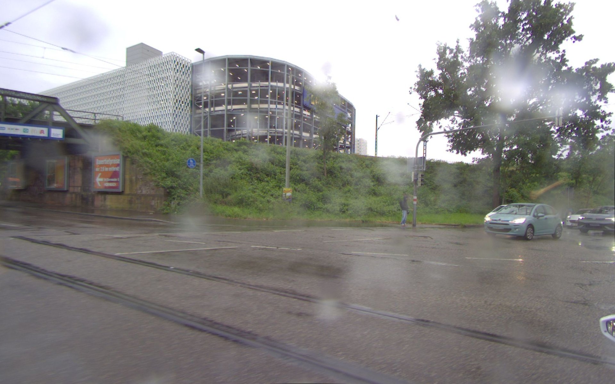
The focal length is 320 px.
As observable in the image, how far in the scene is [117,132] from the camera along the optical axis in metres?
24.2

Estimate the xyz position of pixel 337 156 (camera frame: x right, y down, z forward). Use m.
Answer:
(2.95, -3.98, 33.93)

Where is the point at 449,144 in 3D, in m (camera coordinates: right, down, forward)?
(17.37, -5.91, 39.27)

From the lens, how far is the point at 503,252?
8.72 meters

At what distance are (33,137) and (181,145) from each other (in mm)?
11102

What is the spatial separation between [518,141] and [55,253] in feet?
96.7

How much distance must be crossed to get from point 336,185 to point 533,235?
51.1 feet

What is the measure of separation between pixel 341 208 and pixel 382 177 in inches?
456

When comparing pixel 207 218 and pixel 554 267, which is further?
pixel 207 218

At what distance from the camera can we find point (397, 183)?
99.3 ft

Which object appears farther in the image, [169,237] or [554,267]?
[169,237]

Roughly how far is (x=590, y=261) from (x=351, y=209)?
14330 millimetres

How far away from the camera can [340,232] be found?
12.5 m

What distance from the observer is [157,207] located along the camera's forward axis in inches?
809

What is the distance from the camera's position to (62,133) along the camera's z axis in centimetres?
2528

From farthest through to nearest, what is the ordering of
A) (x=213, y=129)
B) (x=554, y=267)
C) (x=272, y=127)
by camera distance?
(x=213, y=129) > (x=272, y=127) > (x=554, y=267)

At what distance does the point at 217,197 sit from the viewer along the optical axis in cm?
2062

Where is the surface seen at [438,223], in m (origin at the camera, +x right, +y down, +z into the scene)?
(8.61, 1.91, 21.13)

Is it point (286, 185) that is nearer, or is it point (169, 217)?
point (169, 217)

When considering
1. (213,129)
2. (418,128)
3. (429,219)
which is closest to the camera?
(429,219)

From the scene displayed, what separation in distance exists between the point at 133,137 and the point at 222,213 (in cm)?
1131

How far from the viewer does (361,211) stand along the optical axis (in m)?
22.0

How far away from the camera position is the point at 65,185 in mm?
26893
